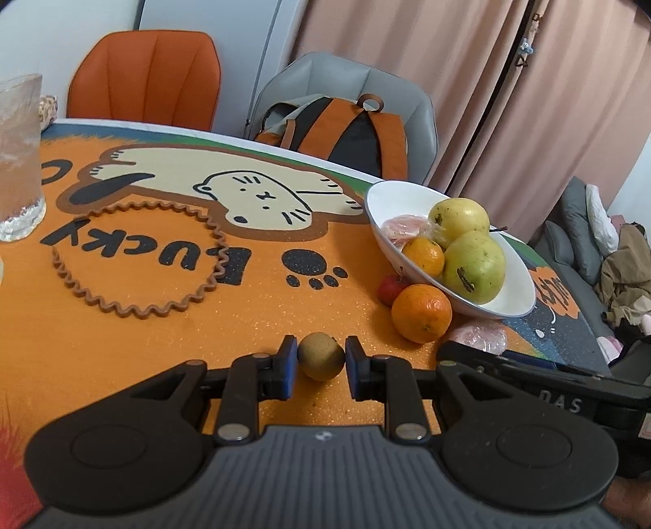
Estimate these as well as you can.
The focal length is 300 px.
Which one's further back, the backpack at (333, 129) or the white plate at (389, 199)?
The backpack.
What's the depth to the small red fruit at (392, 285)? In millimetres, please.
227 mm.
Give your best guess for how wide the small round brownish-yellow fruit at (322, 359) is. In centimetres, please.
2.5 cm.
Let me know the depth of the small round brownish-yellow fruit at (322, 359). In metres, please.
0.141 m.
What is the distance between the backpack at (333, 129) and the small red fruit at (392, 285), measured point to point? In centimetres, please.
50.2 cm.
